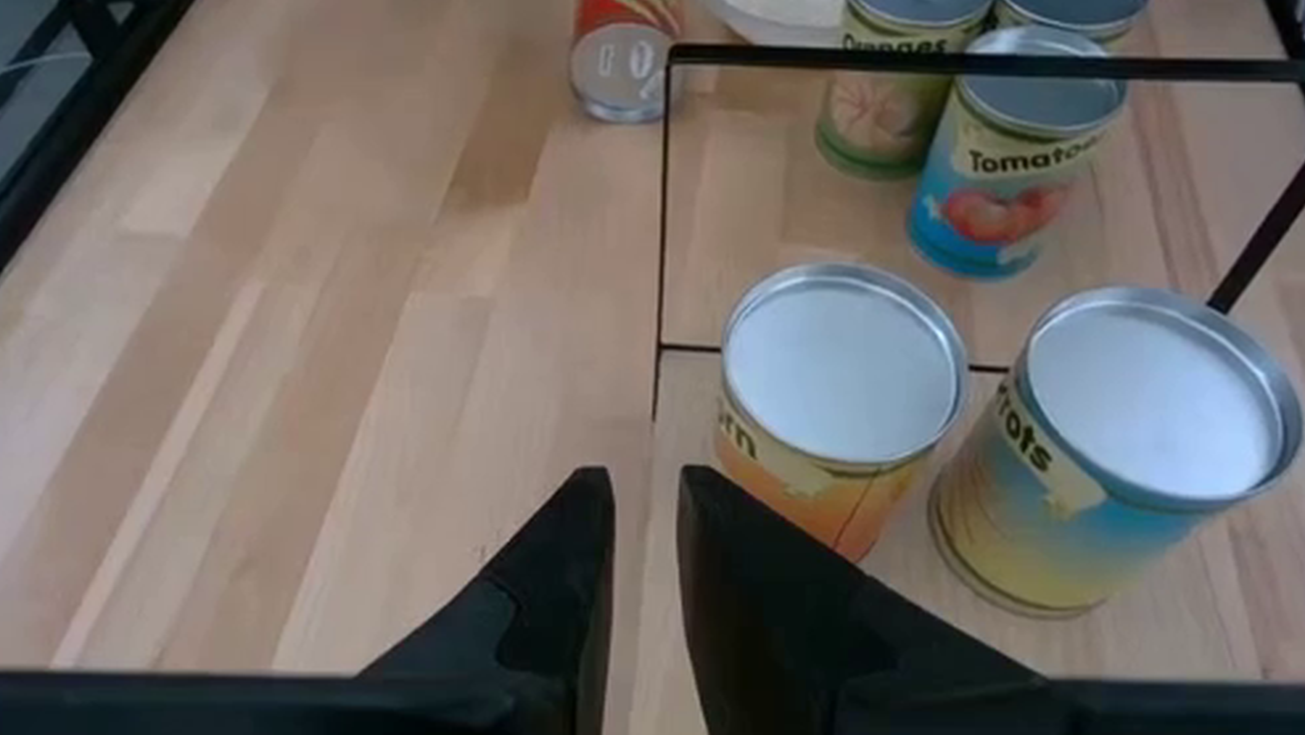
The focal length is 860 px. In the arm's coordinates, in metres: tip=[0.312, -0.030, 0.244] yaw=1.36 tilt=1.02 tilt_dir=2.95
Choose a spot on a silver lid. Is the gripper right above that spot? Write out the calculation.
Silver lid: pixel (1166, 395)
Going straight down, the gripper lands: below the image
Offset right in the image ≈ 0.152 m
Offset up in the image ≈ 0.082 m
Image right, in the arm's axes = (cos(yaw), sin(yaw)) = (cos(1.36), sin(1.36)) = (0.209, 0.978)
Image up, in the arm's axes = (-sin(yaw), cos(yaw)) = (-0.978, 0.209)
Move = offset right × image right + offset up × image up = 0.152 × (0.209, 0.978) + 0.082 × (-0.978, 0.209) = (-0.048, 0.166) m
Goal = tip + move = (0.312, -0.030) + (-0.048, 0.166) = (0.264, 0.136) m
Distance to move = √((-0.048)² + 0.166²) = 0.173 m
Lined up (within 0.02 m)? 0.173 ≥ 0.02, so no
